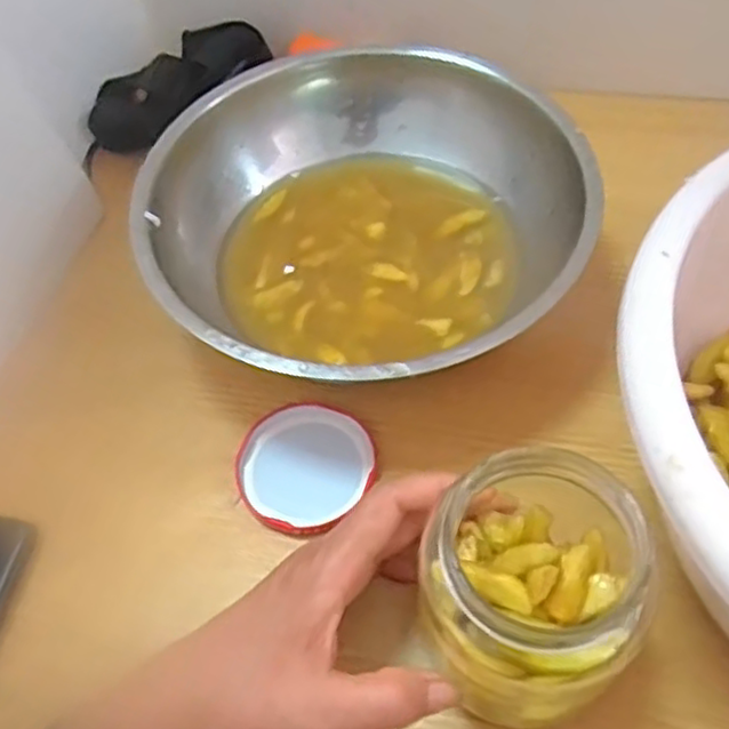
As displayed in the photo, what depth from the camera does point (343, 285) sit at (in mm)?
452

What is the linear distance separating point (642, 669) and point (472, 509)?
103 mm

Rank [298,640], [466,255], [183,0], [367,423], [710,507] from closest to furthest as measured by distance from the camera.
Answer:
[710,507] → [298,640] → [367,423] → [466,255] → [183,0]

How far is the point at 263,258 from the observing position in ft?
1.541

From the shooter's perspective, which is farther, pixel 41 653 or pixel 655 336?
pixel 41 653

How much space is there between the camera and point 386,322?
436 millimetres

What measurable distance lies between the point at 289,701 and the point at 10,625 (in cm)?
17.1

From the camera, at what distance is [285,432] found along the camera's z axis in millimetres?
410

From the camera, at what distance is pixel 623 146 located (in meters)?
0.535

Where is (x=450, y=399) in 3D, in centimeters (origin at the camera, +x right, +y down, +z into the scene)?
(4.7, 1.9, 42.4)

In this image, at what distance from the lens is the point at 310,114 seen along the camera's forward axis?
0.457m

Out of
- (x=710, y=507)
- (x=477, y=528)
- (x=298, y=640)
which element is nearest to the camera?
(x=710, y=507)

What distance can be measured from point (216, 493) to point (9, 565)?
10.5 cm

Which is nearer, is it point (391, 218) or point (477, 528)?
point (477, 528)

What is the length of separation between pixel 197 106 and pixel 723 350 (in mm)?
324

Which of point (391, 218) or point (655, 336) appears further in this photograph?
point (391, 218)

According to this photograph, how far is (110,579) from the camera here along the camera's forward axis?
377 millimetres

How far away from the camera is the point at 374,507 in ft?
1.028

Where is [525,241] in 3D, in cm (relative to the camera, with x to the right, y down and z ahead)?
(9.5, -7.3, 45.9)

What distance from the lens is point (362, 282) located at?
451 millimetres

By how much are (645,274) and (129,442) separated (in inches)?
10.95

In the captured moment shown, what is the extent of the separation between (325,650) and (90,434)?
8.13 inches

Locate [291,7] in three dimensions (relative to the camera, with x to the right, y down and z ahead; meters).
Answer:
(-0.065, -0.320, 0.692)
